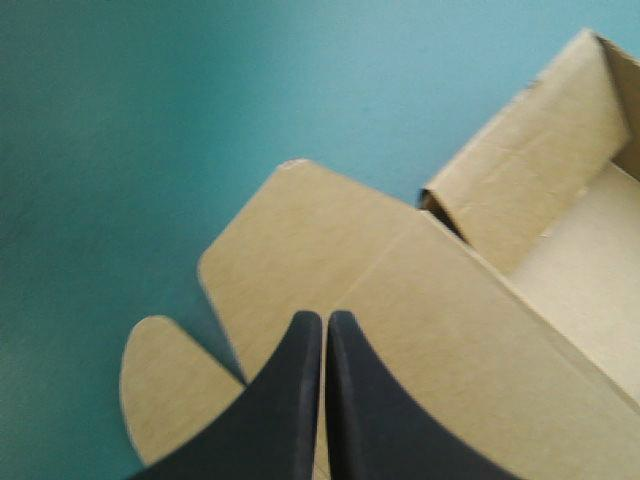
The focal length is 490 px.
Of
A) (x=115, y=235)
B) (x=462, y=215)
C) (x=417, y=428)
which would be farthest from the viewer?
(x=115, y=235)

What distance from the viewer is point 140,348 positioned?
39.5cm

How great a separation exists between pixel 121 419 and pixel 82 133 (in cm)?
25.9

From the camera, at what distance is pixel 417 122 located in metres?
0.464

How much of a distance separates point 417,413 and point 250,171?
38.8 centimetres

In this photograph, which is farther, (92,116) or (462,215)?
(92,116)

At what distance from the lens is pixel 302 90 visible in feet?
1.570

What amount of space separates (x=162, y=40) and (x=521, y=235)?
0.386 meters

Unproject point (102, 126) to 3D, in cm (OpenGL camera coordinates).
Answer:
(-20.4, 8.5, -46.9)

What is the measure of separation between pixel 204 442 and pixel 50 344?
0.396 meters

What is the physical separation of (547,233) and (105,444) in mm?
391

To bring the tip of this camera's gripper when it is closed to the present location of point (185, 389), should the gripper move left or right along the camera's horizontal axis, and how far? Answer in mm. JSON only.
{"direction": "left", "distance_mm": 104}

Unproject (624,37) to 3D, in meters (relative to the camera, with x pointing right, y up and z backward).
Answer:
(0.300, 0.177, -0.490)

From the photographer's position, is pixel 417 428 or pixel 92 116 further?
pixel 92 116

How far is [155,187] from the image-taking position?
447mm

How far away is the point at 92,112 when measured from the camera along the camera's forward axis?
47.5cm

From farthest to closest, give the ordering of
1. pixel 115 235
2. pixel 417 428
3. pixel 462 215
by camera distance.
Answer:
1. pixel 115 235
2. pixel 462 215
3. pixel 417 428

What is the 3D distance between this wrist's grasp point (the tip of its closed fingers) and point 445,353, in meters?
0.192

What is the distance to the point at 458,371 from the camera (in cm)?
28.9

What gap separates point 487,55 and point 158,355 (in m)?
0.407

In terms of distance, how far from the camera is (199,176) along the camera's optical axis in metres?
0.450

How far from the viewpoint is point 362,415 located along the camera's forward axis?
0.248ft

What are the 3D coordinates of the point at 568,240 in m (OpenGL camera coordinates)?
(0.211, -0.020, -0.422)

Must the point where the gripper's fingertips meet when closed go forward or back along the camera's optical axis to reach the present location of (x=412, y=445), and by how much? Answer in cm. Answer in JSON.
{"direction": "back", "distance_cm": 5.5}

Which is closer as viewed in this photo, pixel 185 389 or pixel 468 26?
pixel 185 389

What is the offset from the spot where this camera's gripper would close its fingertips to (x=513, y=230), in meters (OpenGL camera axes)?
(0.147, 0.022, -0.256)

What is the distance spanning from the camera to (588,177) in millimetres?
407
